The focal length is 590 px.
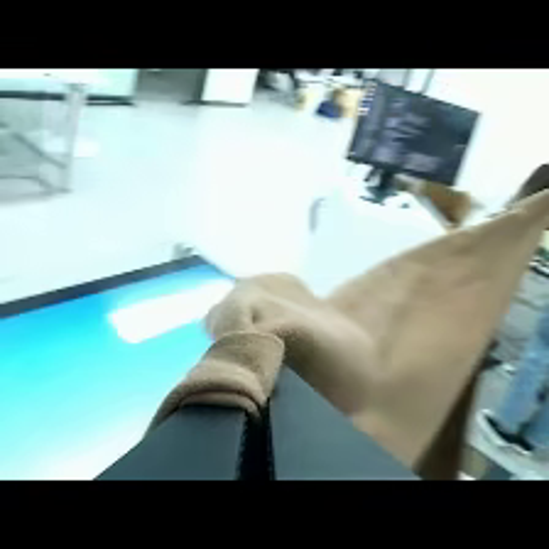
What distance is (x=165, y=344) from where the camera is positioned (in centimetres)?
112.7

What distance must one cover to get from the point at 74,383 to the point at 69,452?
0.486 ft

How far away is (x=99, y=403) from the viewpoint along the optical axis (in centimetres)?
95.6

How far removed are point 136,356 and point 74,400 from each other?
0.156 metres

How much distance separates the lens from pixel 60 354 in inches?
40.65

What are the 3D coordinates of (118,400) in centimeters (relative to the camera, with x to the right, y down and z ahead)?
(-22.6, 19.4, 97.2)

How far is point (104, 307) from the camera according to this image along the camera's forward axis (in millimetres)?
1182

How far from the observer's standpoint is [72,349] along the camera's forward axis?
3.446 feet

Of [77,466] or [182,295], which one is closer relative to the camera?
[77,466]

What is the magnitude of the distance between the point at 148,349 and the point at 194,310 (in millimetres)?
181

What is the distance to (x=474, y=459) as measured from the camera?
113.3 centimetres

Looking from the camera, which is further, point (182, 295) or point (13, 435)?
point (182, 295)

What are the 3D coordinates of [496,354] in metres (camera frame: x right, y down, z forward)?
(1.192, 0.351, 2.916)

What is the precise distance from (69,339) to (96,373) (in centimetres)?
10.3

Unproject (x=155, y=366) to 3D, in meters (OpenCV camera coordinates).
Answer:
(-0.182, 0.150, 1.066)

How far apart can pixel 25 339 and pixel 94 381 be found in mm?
155

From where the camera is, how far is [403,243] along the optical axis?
2141 mm

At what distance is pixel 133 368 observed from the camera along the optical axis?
104.5 centimetres

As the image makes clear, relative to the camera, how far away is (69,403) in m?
0.940
